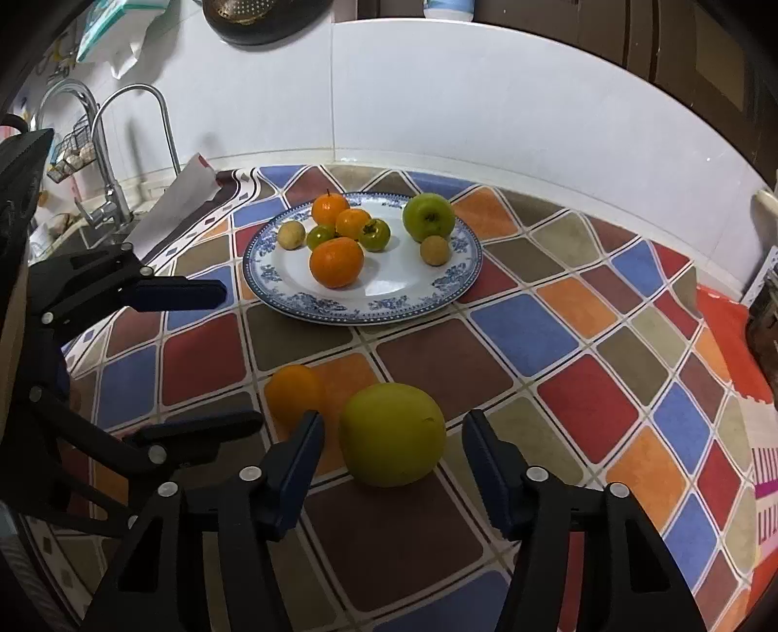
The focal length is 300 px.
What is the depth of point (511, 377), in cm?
18.3
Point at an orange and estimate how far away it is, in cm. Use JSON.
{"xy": [294, 394], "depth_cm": 14.1}
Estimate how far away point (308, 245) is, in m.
0.256
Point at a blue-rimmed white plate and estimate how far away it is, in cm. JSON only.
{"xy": [414, 287], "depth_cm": 22.7}
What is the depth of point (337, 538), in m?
0.117
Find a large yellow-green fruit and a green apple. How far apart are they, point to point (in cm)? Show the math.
Large yellow-green fruit: at (392, 433), depth ≈ 11.5 cm
Green apple: at (429, 217), depth ≈ 25.3 cm
Offset in the image plane ≈ 14.8 cm
Depth offset = 25.3 - 11.5 = 13.8 cm
Total distance = √(offset in the image plane² + depth offset²) = √(14.8² + 13.8²) = 20.2 cm
